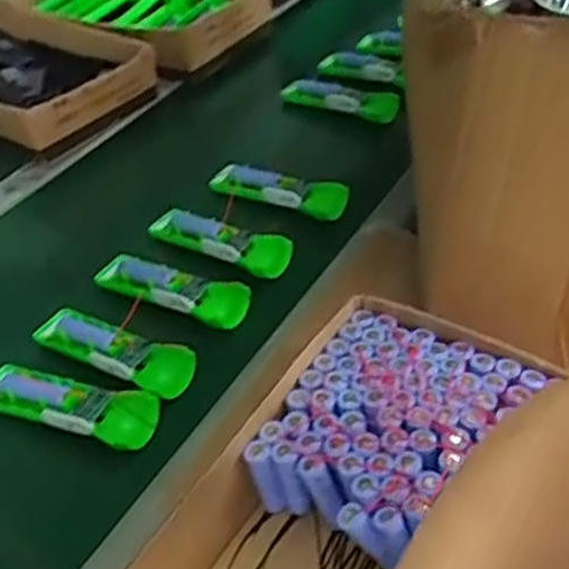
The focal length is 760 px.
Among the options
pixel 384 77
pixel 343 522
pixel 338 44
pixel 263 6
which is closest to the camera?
pixel 343 522

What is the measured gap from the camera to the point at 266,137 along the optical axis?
1.116 m

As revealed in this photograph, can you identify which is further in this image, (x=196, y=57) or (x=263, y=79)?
(x=263, y=79)

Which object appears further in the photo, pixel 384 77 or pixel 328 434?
pixel 384 77

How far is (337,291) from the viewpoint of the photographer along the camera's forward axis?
0.817 m

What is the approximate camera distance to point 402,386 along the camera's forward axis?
20.95 inches

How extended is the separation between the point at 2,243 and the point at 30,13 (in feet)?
1.064

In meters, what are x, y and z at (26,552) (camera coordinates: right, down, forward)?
(-0.380, 0.395, 1.125)

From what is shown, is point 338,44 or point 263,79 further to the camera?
point 338,44

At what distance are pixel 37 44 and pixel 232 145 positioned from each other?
0.307 meters

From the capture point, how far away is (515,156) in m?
0.544

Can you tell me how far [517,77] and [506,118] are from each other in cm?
3.5

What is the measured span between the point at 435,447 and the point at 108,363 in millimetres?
292

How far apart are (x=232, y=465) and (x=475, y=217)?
270 mm

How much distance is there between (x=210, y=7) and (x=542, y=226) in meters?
0.686

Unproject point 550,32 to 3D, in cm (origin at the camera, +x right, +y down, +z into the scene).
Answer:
(16.8, -16.0, 47.5)

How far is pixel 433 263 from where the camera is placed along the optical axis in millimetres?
663

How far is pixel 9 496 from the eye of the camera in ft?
3.727

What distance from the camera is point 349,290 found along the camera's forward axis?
2.626 ft

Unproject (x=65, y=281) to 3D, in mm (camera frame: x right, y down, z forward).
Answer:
(-328, -4, 1141)

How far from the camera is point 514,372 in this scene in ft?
1.765

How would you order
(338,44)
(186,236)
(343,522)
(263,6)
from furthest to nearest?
(338,44)
(263,6)
(186,236)
(343,522)

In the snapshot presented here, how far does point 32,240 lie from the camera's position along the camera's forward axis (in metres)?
1.097
